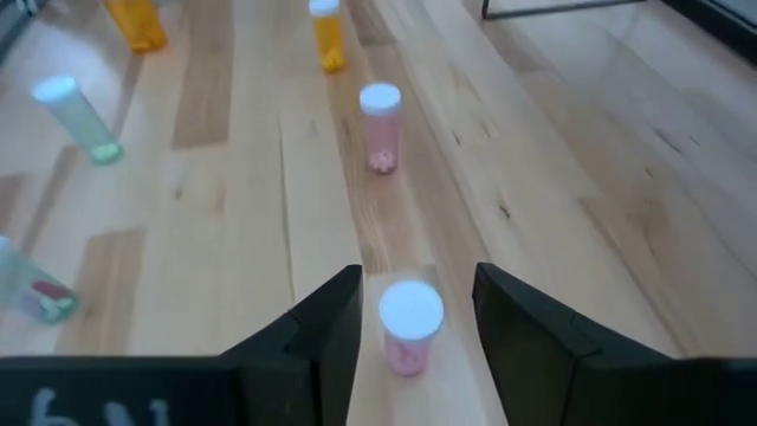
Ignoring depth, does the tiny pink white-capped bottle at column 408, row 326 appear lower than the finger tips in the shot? Yes.
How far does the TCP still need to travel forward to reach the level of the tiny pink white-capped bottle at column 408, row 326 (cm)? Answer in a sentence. Moving straight along its axis, the tool tip reaches the level of the tiny pink white-capped bottle at column 408, row 326 after 3.4 cm.
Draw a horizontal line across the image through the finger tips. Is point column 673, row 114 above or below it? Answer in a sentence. In the image, point column 673, row 114 is above the finger tips.
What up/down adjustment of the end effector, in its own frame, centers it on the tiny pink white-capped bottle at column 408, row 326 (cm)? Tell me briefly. It's 4.1 cm down in the gripper's frame.
